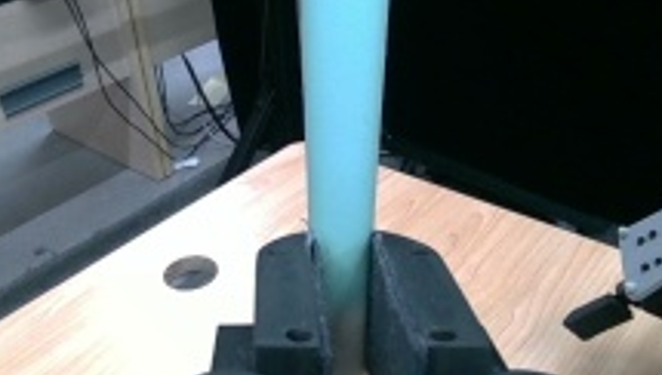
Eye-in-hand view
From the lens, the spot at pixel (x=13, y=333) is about 525 mm away.
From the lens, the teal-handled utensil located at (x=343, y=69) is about 85 mm away.
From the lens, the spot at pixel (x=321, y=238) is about 99 mm away.
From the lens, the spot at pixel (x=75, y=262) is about 1561 mm away.
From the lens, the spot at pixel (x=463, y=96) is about 1235 mm away.
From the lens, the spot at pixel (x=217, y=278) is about 579 mm away.
